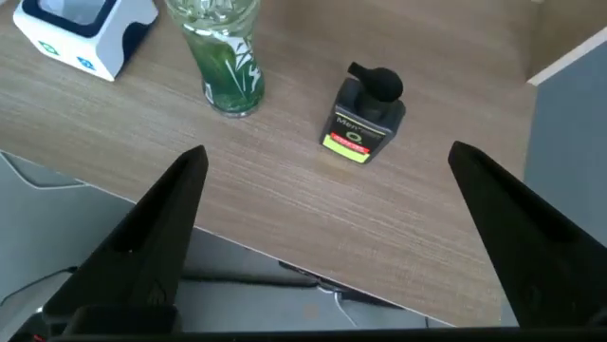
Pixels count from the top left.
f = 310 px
How far away does the black pump bottle near x=365, y=113 sit from the point where this was shot? Round it. Don't use digits.
Thirty centimetres.
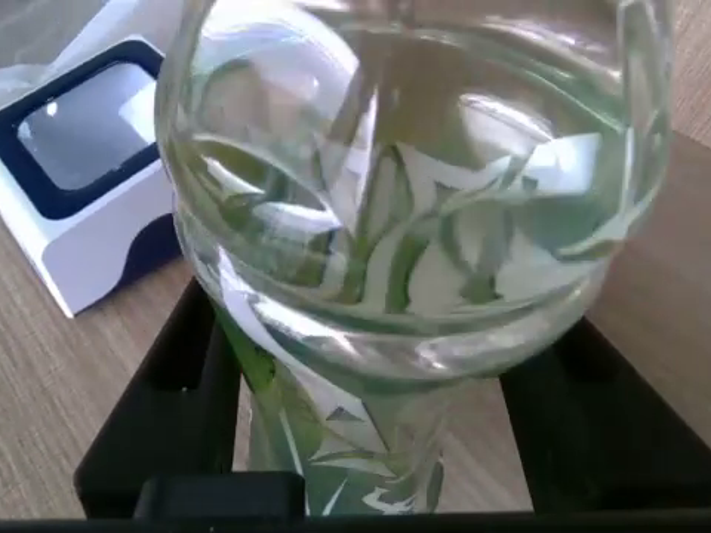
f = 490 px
How far away does the scanner near x=76, y=163 sit from the point where this was shot? Round it. Don't use digits.
Twenty-one centimetres.
